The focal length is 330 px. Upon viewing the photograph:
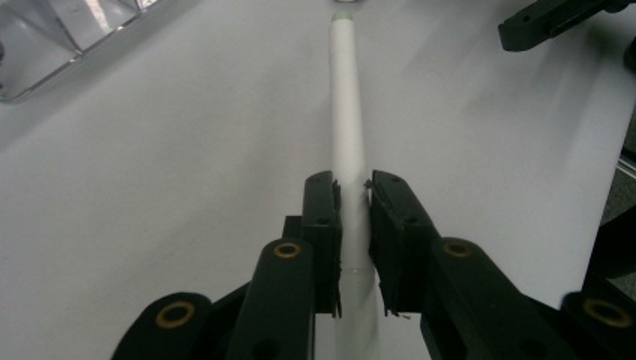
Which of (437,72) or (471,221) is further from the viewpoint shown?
(437,72)

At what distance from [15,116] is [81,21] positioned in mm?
67

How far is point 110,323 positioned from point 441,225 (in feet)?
0.496

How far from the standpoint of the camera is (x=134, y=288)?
0.132 metres

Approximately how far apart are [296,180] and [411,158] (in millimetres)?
64

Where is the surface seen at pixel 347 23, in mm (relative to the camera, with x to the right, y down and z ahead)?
(10, -56, 116)

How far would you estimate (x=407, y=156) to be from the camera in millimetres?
176

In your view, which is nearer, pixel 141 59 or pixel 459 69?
pixel 141 59

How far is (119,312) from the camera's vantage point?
0.128 meters

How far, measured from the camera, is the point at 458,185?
17.3 cm

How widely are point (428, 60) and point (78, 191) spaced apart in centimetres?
20.7

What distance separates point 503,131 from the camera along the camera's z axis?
193 millimetres

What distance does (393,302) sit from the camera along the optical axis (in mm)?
75

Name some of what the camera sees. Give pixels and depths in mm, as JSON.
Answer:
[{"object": "white pen", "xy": [347, 111], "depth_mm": 99}]

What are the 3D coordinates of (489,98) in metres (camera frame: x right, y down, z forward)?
(0.107, -0.051, 0.203)

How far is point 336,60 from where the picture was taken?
0.107 meters

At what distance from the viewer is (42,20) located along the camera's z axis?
0.590 feet

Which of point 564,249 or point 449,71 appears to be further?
point 449,71
